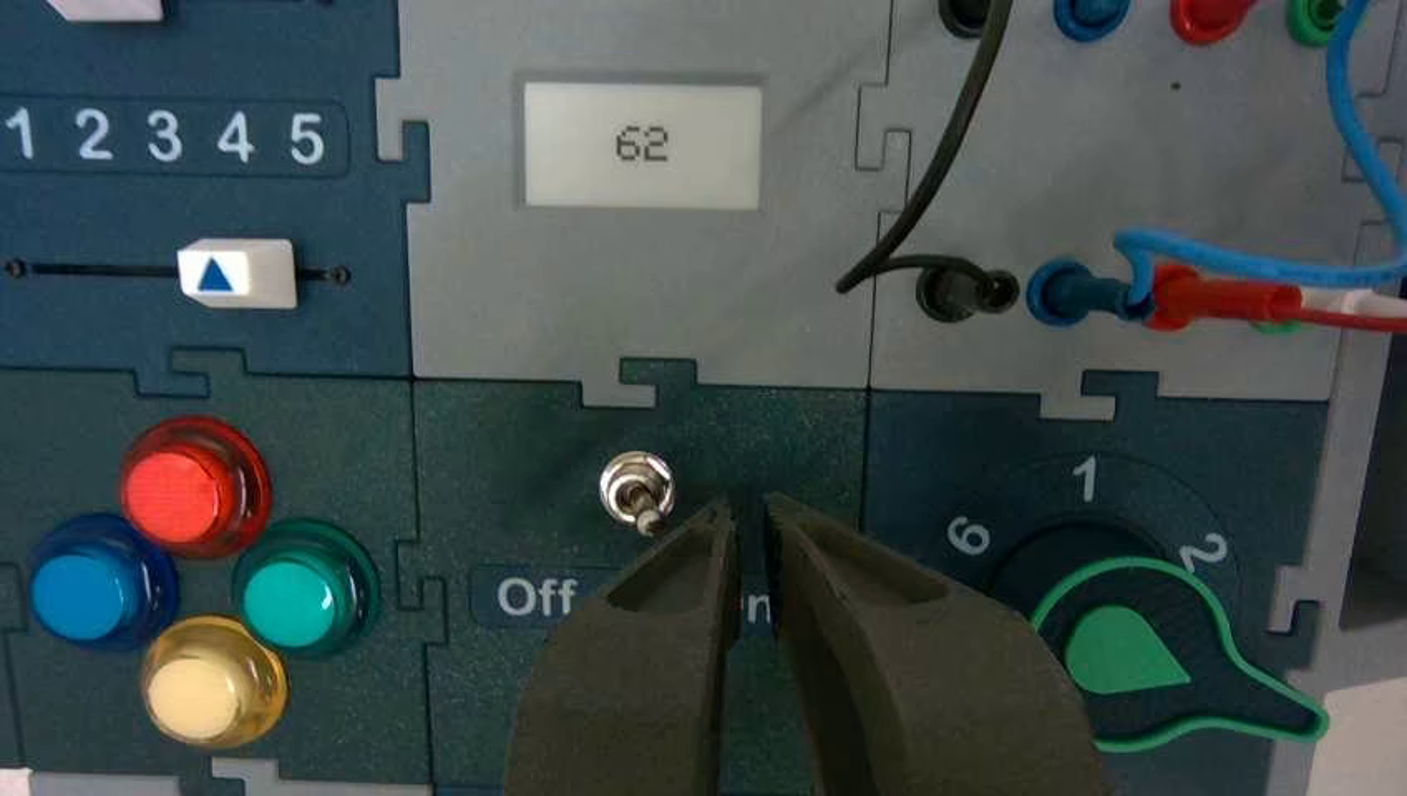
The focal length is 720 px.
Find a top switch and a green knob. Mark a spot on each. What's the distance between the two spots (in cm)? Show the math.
Top switch: at (632, 493), depth ~ 15.9 cm
Green knob: at (1145, 655), depth ~ 14.1 cm
Gap across the image ~ 10.7 cm
Depth gap = 15.9 - 14.1 = 1.8 cm
Distance = sqrt(gap across the image**2 + depth gap**2) = sqrt(10.7**2 + 1.8**2) = 10.9 cm
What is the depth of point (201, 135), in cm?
14.8
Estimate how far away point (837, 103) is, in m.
0.146
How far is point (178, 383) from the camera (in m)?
0.157
